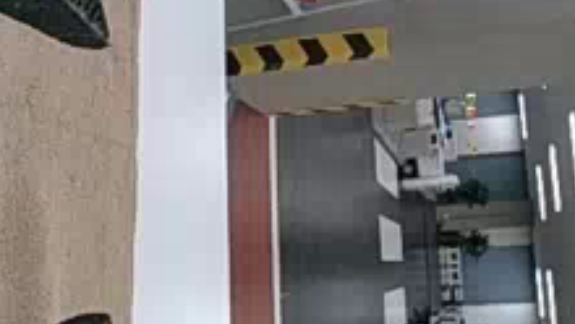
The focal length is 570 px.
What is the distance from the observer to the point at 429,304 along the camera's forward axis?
10786 mm

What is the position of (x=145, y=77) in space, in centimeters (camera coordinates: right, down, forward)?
(-12.2, -7.3, 50.5)

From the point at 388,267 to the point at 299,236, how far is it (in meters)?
3.458

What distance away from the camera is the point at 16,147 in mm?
329

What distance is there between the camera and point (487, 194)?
36.034 ft

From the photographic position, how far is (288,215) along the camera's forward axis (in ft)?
11.690

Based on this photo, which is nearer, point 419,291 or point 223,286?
point 223,286

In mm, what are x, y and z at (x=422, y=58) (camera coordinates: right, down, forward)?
(560, -427, 2329)

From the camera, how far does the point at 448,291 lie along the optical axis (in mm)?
11177

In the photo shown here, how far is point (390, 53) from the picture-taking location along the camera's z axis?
2275 millimetres

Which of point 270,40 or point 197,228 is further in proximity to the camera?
point 270,40

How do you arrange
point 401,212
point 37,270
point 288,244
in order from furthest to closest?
point 401,212 > point 288,244 > point 37,270

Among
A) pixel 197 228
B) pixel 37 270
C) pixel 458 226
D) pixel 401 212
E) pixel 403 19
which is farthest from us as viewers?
pixel 458 226

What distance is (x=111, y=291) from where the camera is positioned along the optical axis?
412 mm

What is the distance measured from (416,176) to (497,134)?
2815mm

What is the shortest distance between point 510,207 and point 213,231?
36.837ft

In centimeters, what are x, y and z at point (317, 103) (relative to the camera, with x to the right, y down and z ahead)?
(16.0, -30.0, 292.6)

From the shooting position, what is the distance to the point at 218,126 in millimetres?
635

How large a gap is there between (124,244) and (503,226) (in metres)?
11.346

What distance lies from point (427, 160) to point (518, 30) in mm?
7001

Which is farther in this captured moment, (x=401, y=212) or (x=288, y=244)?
(x=401, y=212)

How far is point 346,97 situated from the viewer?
2835 millimetres
